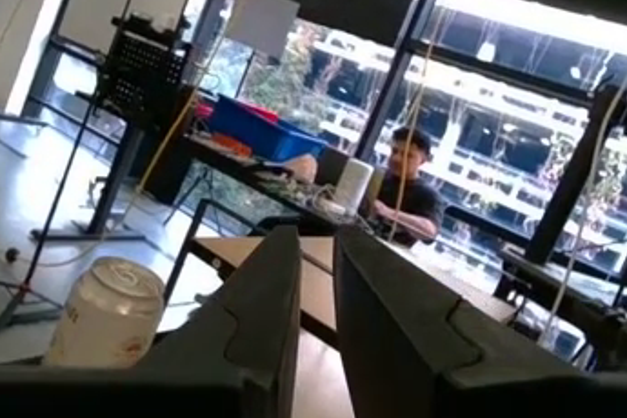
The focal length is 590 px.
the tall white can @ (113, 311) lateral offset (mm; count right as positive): -105
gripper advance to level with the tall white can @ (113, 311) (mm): 226
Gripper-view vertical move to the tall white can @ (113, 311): down
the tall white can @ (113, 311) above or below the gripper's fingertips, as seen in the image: below
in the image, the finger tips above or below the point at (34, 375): above
